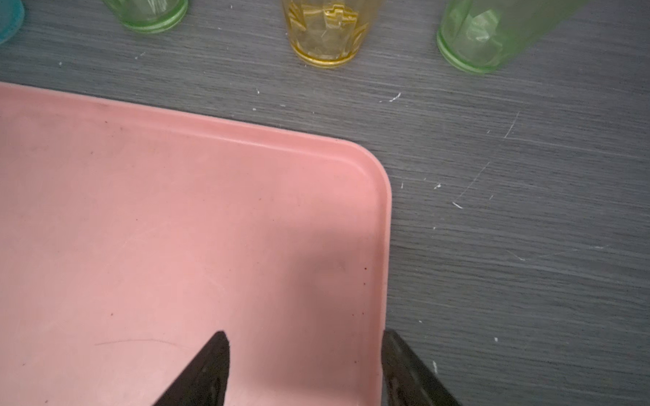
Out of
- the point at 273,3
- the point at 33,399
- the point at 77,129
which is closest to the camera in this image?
the point at 33,399

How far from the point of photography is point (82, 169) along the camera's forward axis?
15.2 centimetres

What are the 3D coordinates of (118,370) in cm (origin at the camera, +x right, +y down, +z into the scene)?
(-11.4, 8.7, 12.7)

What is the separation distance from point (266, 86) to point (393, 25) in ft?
0.398

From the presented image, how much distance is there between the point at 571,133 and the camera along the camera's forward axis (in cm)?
19.9

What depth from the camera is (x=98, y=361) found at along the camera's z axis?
12.7 centimetres

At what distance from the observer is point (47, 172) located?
0.488 feet

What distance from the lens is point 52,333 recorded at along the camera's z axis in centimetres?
12.7

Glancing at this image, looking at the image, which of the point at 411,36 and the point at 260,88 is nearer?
the point at 260,88

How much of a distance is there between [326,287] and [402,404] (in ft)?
0.250

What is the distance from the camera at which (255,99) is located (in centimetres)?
17.9

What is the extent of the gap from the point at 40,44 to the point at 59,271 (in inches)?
6.72

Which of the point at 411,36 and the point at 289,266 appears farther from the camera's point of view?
the point at 411,36

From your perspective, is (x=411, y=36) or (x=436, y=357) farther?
(x=411, y=36)

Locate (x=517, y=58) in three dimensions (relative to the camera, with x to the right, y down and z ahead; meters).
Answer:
(0.159, -0.112, 0.213)

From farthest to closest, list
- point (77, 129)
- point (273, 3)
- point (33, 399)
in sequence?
1. point (273, 3)
2. point (77, 129)
3. point (33, 399)

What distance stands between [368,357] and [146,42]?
0.265m

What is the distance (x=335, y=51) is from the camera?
180 millimetres

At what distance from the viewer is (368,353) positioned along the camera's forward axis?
0.467ft

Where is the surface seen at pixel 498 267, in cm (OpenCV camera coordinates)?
(11.1, 4.0, 16.6)

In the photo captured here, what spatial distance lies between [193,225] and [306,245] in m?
0.073

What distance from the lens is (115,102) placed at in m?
0.161

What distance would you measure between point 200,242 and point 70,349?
8.7 cm
